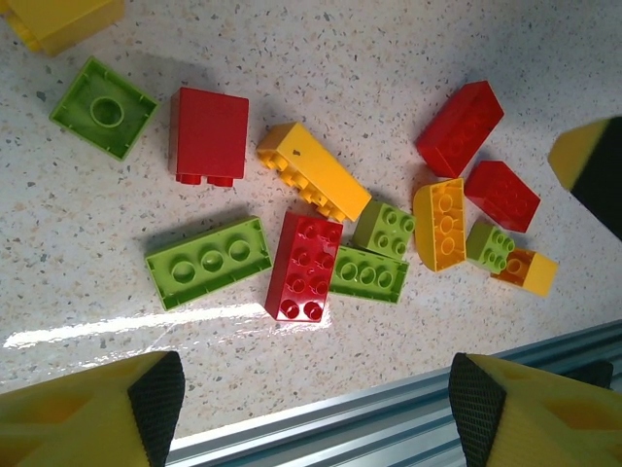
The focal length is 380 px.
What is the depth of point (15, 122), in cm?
16.5
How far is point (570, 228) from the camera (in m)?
0.38
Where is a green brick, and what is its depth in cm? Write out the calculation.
Location: (102, 107)
Edges: (85, 139), (125, 80)
Apparent size = sqrt((125 - 85)**2 + (139 - 80)**2) = 71 px
Real size ~ 3.1 cm
Depth = focal length * real size / apparent size = 380 * 3.1 / 71 = 16.6 cm
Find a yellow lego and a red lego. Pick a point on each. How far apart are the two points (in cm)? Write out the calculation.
Yellow lego: pixel (288, 150), depth ~ 19.3 cm
Red lego: pixel (452, 138), depth ~ 25.6 cm
Difference in the image plane ~ 11.0 cm
Depth difference = 25.6 - 19.3 = 6.3 cm
Distance = sqrt(difference in the image plane**2 + depth difference**2) = sqrt(11.0**2 + 6.3**2) = 12.7 cm
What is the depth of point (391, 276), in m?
0.27
